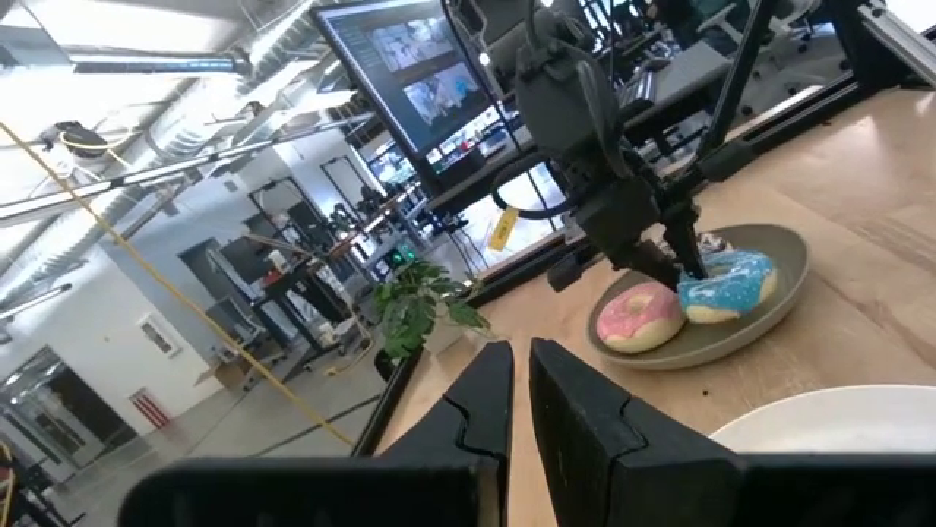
Which way should the blue donut near column 723, row 297 slide to get farther from the centre of the photo, right or left?
right

If this photo were cropped to just its left half, would most of the pink iced donut near column 641, row 319 survive the crop?
no

